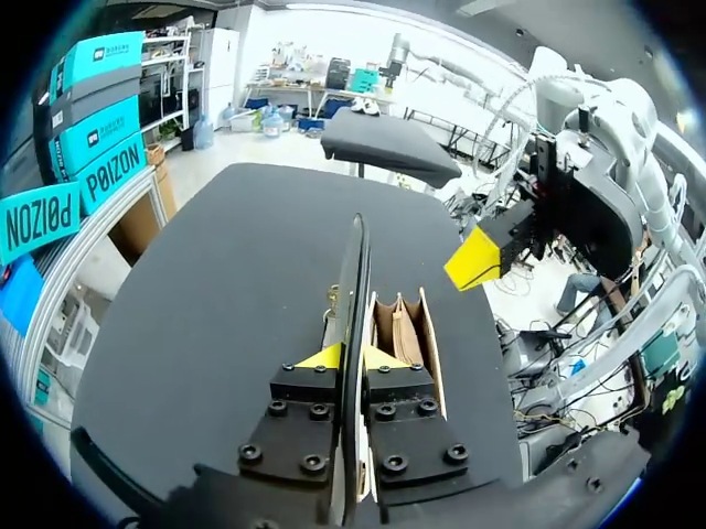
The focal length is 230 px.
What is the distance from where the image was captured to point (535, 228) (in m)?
0.139

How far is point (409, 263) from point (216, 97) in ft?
15.497

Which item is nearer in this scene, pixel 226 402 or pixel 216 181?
pixel 226 402

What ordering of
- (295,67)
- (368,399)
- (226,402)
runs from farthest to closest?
1. (295,67)
2. (226,402)
3. (368,399)

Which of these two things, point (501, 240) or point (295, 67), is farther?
point (295, 67)

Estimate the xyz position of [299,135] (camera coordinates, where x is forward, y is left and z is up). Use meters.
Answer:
(3.568, 0.922, 2.220)

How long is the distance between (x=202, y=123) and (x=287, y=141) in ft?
4.714

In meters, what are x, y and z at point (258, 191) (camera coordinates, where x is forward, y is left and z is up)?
(0.529, 0.233, 0.177)

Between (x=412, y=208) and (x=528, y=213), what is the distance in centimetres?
49.3

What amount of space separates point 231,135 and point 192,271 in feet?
13.626

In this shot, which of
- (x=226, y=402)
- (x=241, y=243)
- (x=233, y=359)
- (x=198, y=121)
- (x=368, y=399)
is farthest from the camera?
(x=198, y=121)

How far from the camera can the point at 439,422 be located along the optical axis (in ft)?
0.198

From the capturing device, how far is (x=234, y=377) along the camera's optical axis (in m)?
0.235

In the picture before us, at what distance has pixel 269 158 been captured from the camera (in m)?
2.688

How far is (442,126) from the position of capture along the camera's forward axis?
4.215 meters

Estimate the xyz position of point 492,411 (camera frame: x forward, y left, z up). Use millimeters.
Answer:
(254, -213, -228)

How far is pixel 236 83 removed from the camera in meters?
3.272

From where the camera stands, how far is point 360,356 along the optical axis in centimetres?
9.9

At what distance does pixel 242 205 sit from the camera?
477 millimetres

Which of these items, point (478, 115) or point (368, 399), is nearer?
point (368, 399)

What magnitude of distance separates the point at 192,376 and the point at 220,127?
15.796ft

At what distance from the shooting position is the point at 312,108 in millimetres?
3996

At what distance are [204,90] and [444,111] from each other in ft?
15.156
